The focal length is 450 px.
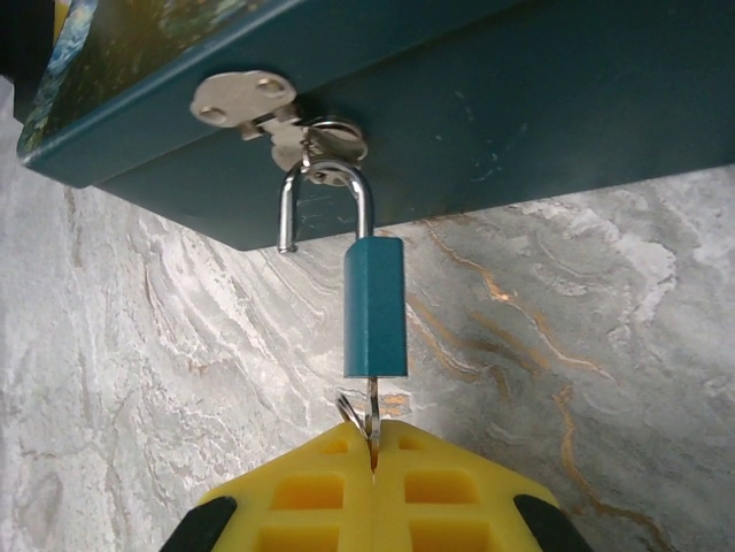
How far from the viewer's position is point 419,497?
0.239ft

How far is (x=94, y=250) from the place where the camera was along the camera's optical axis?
254 millimetres

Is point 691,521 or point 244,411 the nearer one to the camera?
point 691,521

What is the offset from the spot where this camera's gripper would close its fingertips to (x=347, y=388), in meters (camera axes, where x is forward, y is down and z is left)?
(0.034, -0.004, 0.007)

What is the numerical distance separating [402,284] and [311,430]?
70 mm

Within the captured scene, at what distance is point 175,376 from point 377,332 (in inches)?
5.09

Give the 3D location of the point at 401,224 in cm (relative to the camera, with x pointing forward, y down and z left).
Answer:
(13.4, -1.5, -1.0)

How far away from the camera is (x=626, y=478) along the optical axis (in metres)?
0.08

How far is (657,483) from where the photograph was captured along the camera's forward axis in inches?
3.21

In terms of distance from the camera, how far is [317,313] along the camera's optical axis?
0.467ft

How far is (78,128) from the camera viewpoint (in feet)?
0.32

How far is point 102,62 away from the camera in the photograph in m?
0.10

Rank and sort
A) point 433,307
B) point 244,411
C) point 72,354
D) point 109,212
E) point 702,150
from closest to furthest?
point 702,150
point 433,307
point 244,411
point 72,354
point 109,212

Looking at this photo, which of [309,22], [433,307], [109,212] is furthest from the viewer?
[109,212]

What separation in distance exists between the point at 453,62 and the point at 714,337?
0.230ft

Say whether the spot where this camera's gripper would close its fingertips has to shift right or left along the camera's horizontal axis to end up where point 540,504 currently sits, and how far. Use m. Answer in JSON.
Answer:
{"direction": "right", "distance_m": 0.022}

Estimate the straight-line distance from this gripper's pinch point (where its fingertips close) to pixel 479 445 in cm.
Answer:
2.6

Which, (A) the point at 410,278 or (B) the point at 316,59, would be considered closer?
(B) the point at 316,59

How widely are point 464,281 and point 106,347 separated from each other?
0.18 meters

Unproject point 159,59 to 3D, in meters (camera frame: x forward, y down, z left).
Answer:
(0.083, -0.041, 0.039)

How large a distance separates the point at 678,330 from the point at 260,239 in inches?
4.91

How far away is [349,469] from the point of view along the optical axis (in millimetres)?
72

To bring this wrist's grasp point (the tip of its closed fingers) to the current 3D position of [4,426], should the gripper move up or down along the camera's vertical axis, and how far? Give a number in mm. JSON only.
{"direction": "down", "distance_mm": 49}

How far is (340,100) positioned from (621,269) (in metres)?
0.07

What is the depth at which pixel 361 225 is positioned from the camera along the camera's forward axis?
0.285 feet

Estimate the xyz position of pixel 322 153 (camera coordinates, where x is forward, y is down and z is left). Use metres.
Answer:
(0.095, -0.026, 0.010)
